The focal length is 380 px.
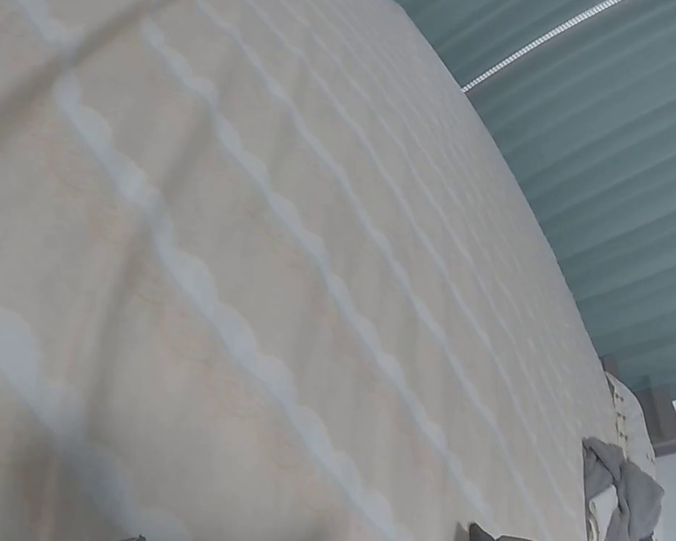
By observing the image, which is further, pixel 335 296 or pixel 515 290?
pixel 515 290

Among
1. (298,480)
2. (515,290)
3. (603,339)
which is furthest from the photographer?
(603,339)

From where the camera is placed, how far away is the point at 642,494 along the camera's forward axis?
0.458 m

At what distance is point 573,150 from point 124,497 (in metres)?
1.631

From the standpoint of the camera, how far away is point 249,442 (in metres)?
0.128

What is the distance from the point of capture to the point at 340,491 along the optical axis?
0.148 meters

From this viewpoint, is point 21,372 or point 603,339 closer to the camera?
point 21,372

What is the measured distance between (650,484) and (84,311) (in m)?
0.803

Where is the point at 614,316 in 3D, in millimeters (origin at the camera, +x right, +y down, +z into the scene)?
(1231, 146, 1459)

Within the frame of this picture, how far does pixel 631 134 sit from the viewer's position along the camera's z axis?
1.183 m

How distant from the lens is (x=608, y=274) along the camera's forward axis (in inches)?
55.50

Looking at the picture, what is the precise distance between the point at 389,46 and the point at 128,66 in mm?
560

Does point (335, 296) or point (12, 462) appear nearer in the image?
point (12, 462)

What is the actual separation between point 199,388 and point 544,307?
69.3 centimetres

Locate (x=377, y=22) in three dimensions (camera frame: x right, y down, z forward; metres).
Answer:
(0.074, -0.459, 0.654)

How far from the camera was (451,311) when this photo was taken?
1.044ft

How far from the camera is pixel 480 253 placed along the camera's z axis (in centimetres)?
45.6

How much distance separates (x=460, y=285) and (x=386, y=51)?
42.4 centimetres

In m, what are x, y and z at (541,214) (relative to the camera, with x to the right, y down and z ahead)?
(0.813, -0.252, 1.446)

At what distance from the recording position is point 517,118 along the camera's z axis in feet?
4.425

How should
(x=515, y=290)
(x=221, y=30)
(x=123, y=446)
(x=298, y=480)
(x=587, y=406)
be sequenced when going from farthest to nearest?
(x=587, y=406) > (x=515, y=290) > (x=221, y=30) > (x=298, y=480) > (x=123, y=446)

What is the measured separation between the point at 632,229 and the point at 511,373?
4.519 feet

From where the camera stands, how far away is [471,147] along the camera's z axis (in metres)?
0.730
